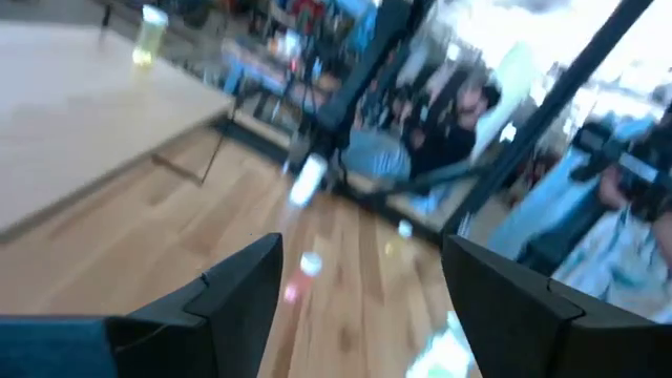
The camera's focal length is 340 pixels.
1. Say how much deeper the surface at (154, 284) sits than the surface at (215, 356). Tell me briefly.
About 29.0 centimetres further away.
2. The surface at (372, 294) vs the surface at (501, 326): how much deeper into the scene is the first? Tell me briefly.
45.7 centimetres, approximately.
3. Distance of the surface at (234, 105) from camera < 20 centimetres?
no
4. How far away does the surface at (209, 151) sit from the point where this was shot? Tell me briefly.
Its depth is about 63.8 centimetres.
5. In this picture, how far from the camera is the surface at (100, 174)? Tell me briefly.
The depth is 21.8 centimetres.
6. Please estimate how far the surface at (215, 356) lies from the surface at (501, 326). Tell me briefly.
6.1 centimetres or so.
